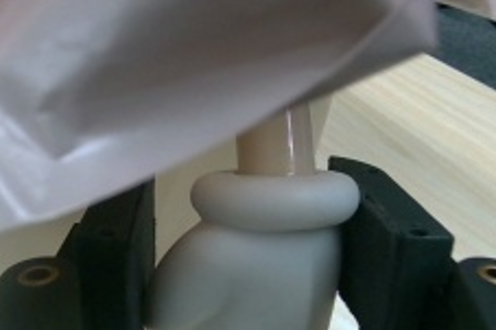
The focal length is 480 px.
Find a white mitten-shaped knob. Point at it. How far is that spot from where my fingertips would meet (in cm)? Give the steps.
Where the fingertips would meet: at (237, 191), depth ≈ 11.2 cm
White mitten-shaped knob: at (248, 274), depth ≈ 8.4 cm
Forward = object depth - fingertip depth = 8.4 - 11.2 = -2.8 cm
Right of the fingertips ≈ 0.0 cm
Down from the fingertips ≈ 1.3 cm
Total distance = sqrt(forward^2 + right^2 + down^2) = sqrt((-2.8)^2 + 0.0^2 + 1.3^2) = 3.1 cm
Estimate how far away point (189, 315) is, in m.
0.086
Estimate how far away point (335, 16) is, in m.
0.080
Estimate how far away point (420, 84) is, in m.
0.402
